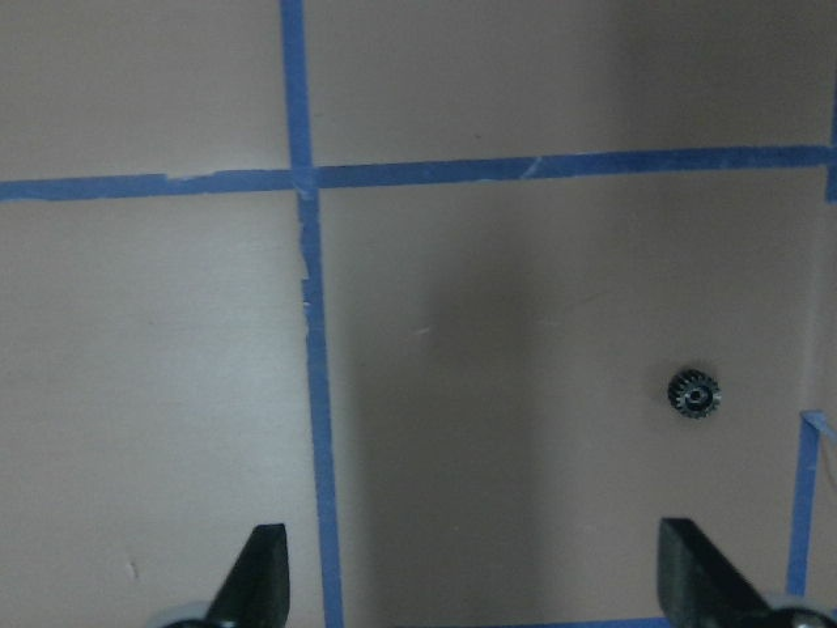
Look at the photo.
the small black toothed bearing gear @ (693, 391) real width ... 0.024 meters
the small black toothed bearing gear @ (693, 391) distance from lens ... 0.292 meters
